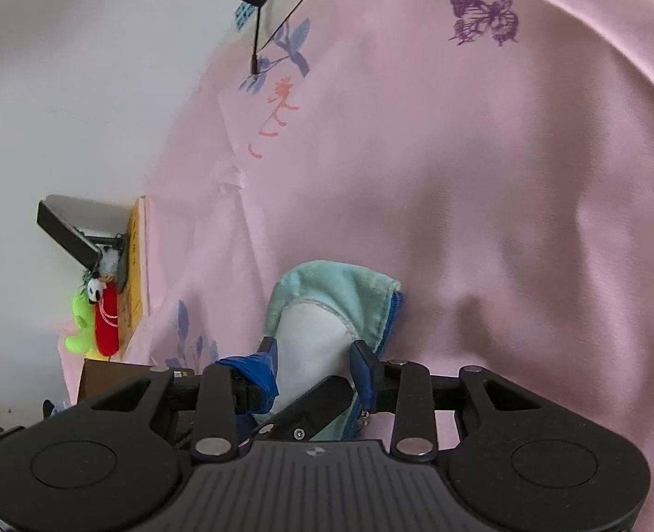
Give me the depth of the point at 491,514. Tell me briefly. The point at 491,514 sits about 1.5 inches away.
How far off is the yellow book near 135,257 from whoever took this picture? Tell me briefly. Roughly 19.6 inches from the viewpoint.
Of the point at 327,281 and the point at 86,276, which is a longer way from the camera? Tell me briefly. The point at 86,276 is the farther one.
